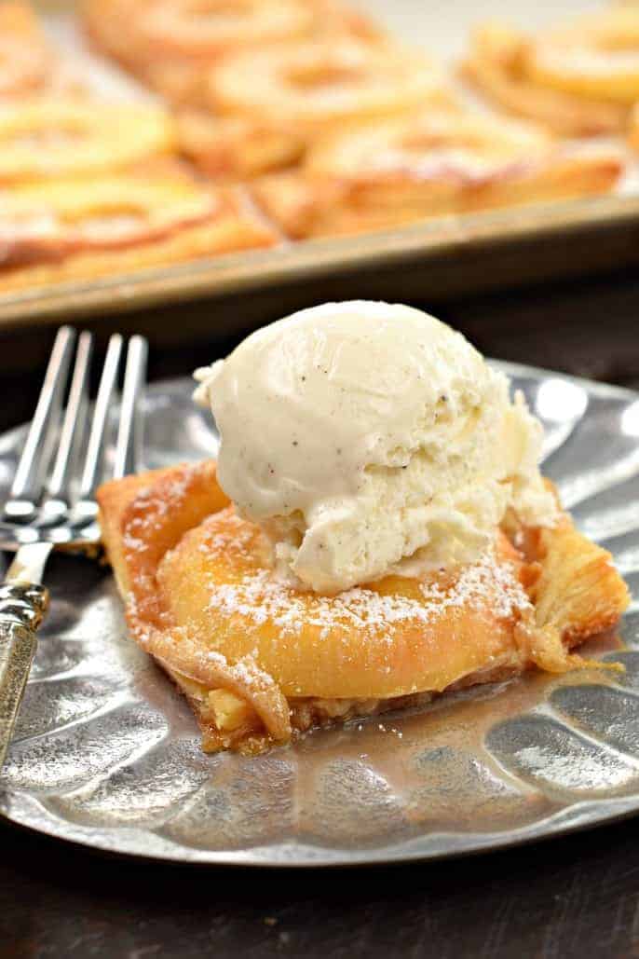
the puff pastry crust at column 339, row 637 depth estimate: 34.0 cm
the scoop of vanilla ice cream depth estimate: 34.4 cm
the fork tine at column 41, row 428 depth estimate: 43.5 cm
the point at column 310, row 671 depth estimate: 33.9 cm
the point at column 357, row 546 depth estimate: 34.6 cm
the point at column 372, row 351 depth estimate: 35.0 cm
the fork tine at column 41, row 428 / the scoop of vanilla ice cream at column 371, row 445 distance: 11.5 cm
